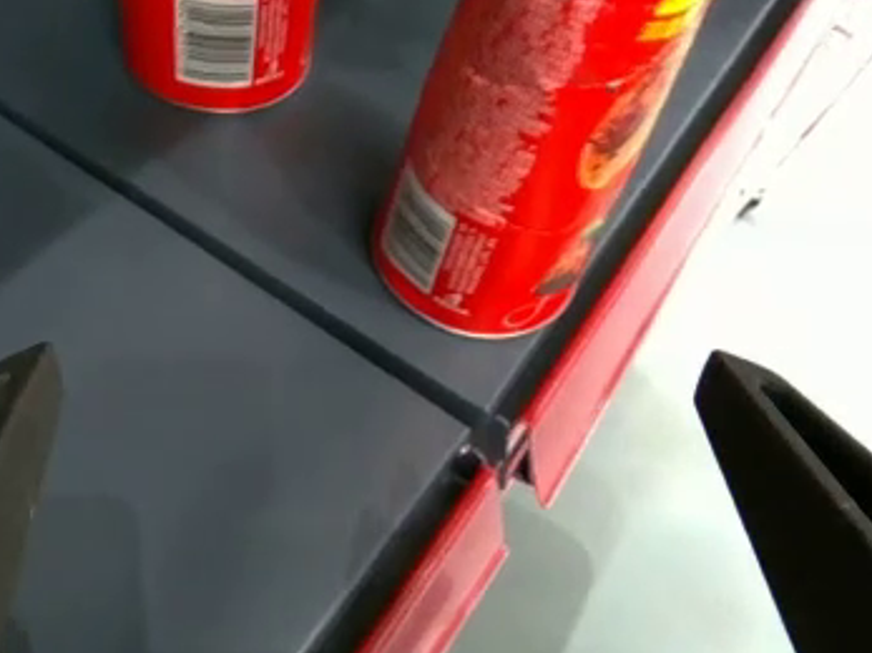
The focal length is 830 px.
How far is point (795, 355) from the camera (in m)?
1.435
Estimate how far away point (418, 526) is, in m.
0.223
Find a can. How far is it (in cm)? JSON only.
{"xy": [214, 1], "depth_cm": 25.4}
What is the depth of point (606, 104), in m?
0.184
